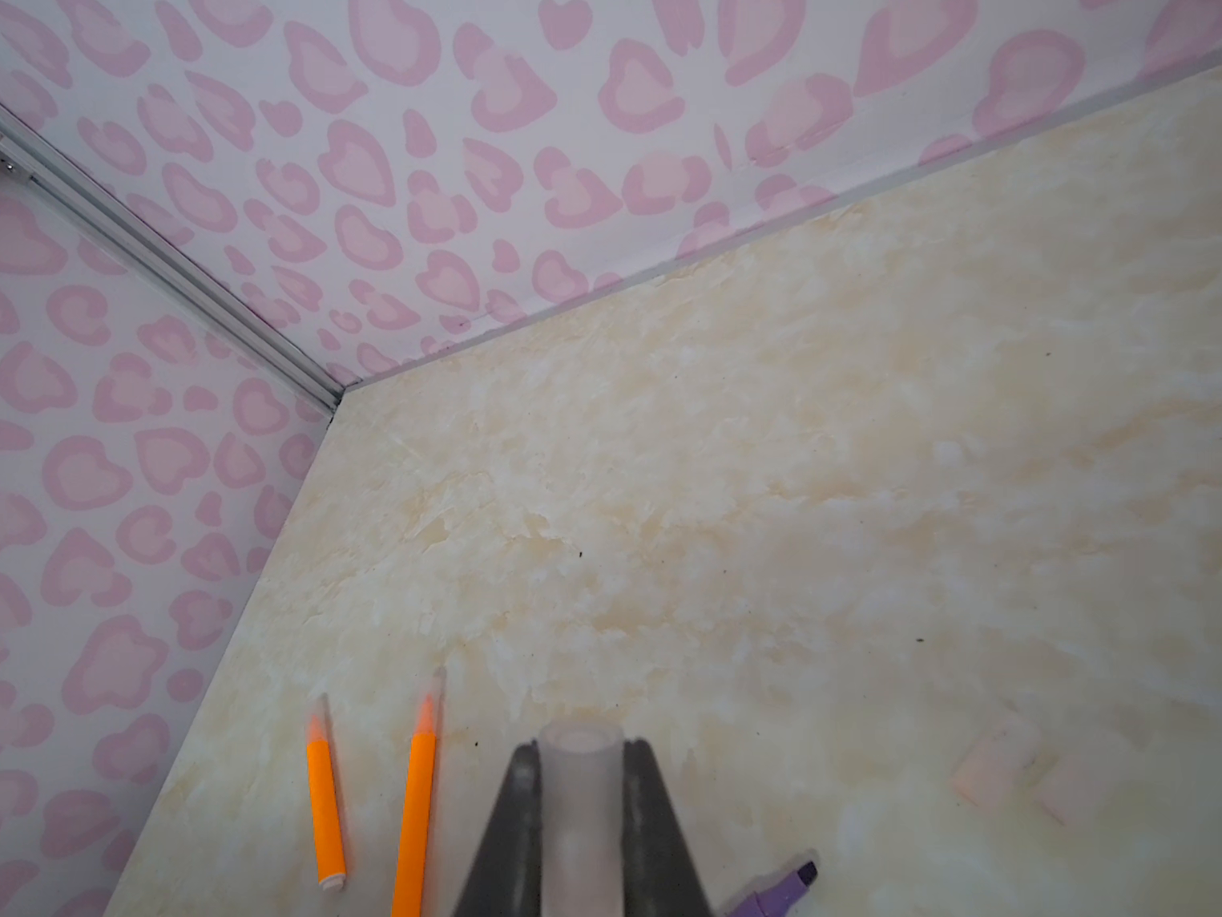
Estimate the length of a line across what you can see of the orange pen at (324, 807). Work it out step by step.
Actual size ≈ 13.8 cm
Edge pixels: (313, 701), (334, 888)
Apparent size = √((334 - 313)² + (888 - 701)²) = 188 px
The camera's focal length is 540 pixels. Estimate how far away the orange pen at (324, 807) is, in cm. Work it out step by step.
Distance from the camera = focal length × actual size / apparent size = 540 × 13.8 / 188 = 39.6 cm
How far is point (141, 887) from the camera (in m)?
0.443
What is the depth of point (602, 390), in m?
0.447
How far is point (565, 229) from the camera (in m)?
0.512
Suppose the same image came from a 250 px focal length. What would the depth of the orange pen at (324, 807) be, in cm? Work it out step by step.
Distance from the camera = focal length × actual size / apparent size = 250 × 13.8 / 188 = 18.4 cm
